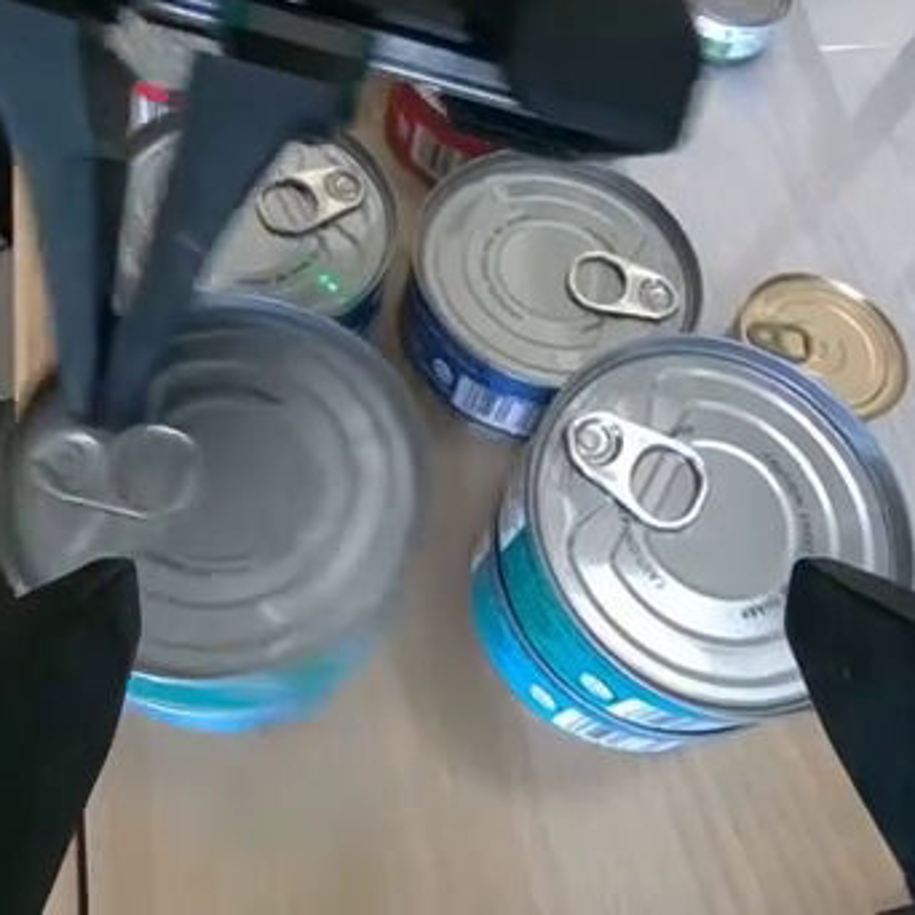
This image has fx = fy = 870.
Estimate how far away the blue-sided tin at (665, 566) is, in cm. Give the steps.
Actual size ≈ 9.1 cm
Opposite edges: (561, 684), (824, 388)
Size in pixels = √((824 - 561)² + (684 - 388)²) = 396 px
Distance from the camera = focal length · actual size / size in pixels = 870 · 9.1 / 396 = 20.0 cm
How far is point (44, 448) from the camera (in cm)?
18.2
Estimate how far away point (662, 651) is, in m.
0.170
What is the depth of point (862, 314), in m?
0.433
